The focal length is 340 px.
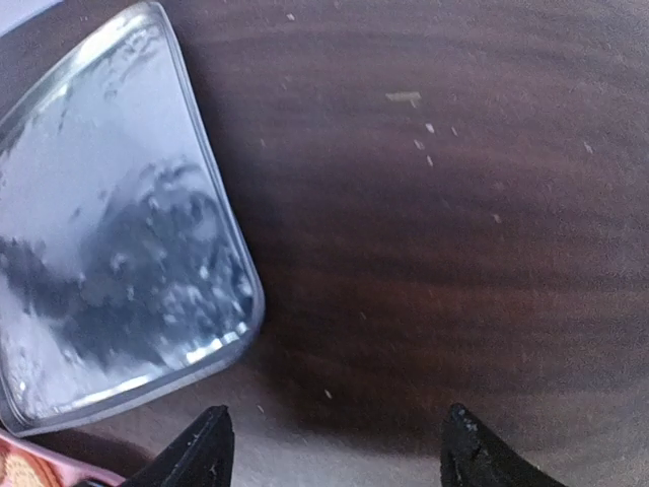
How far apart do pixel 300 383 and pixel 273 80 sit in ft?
0.38

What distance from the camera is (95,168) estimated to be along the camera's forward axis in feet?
0.44

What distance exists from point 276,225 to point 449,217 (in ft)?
0.20

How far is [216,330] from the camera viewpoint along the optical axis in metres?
0.12

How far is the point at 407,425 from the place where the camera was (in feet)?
0.34

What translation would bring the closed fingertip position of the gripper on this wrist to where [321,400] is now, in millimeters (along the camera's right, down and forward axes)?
(-4, -1, 16)

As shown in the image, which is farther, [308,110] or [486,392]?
[308,110]

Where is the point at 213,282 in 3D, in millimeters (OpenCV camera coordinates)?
(-41, 15, 117)

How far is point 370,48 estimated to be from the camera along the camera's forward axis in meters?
0.13

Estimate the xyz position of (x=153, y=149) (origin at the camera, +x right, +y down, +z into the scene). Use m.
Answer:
(-0.075, -0.039, 0.130)

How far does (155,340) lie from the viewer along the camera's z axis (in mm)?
117

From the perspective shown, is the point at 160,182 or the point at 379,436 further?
the point at 160,182

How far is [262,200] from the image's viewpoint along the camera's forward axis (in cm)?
12.2

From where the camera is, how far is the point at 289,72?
0.13 m

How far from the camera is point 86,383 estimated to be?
118 millimetres

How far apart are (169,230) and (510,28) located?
0.17m

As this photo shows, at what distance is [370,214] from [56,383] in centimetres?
16.6

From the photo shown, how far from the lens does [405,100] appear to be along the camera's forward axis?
0.399ft

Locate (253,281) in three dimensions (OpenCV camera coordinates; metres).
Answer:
(-0.026, 0.014, 0.116)

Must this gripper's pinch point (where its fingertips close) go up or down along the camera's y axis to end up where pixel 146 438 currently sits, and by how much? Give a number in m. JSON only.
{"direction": "down", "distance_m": 0.027}

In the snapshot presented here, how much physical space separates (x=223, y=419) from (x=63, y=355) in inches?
3.93

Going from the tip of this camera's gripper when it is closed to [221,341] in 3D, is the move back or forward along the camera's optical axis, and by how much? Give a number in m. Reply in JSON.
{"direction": "forward", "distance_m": 0.022}

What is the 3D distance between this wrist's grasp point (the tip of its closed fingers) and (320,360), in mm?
24

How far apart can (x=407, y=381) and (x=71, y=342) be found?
0.14 meters

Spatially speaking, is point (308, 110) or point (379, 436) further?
point (308, 110)
